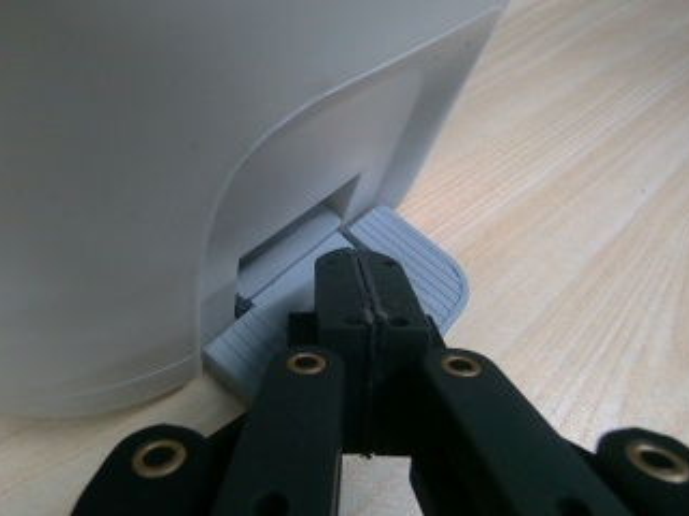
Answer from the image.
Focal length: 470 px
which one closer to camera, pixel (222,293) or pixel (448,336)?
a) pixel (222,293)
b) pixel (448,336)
a

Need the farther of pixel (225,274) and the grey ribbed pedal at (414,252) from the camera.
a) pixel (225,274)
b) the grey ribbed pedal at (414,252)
b

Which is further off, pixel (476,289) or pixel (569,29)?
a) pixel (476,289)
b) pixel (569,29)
b

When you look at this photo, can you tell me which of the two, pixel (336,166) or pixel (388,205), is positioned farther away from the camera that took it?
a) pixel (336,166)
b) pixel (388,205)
b

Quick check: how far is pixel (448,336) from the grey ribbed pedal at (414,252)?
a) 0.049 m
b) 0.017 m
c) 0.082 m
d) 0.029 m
d

